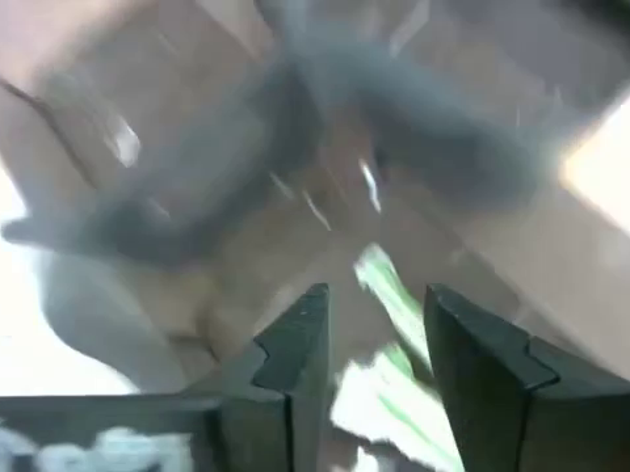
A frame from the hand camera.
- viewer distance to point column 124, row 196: 5.9 in
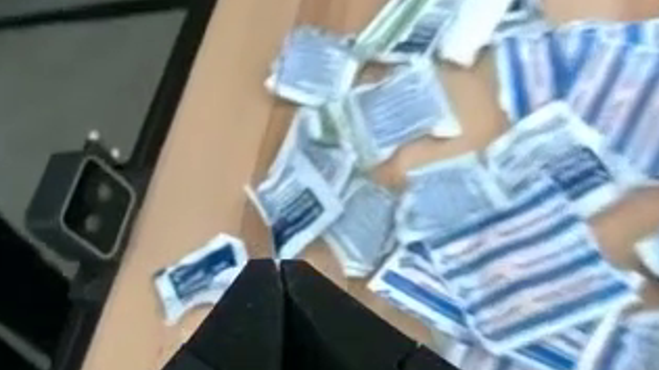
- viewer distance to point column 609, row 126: 12.2 in
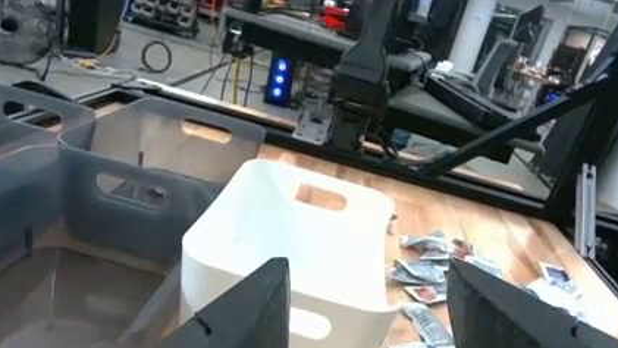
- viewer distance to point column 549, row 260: 24.4 in
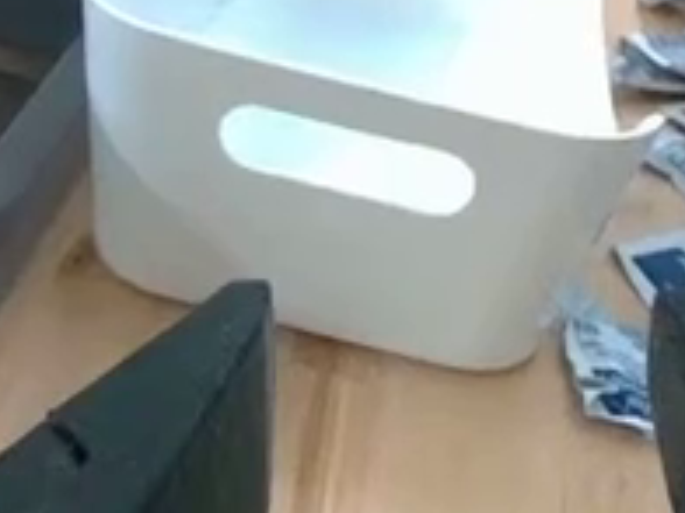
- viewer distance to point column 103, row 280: 12.7 in
